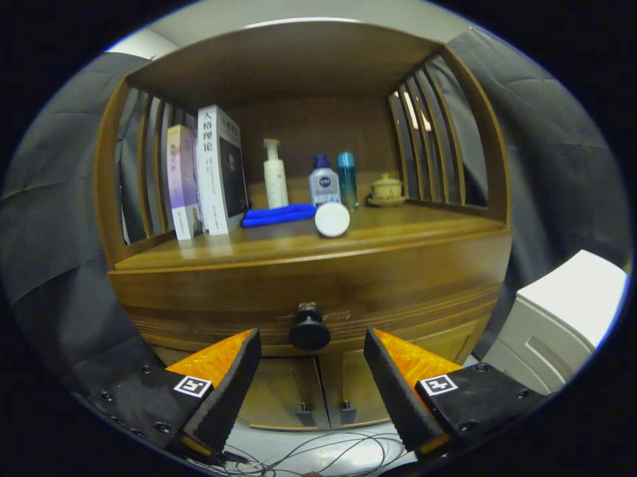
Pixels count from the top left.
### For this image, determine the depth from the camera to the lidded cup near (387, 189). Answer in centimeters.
44.6

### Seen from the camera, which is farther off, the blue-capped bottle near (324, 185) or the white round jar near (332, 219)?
blue-capped bottle

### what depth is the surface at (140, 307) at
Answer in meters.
0.204

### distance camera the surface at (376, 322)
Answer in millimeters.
222

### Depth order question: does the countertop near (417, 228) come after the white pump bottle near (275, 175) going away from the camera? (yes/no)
no

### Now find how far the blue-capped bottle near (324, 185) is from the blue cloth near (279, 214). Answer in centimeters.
11.8

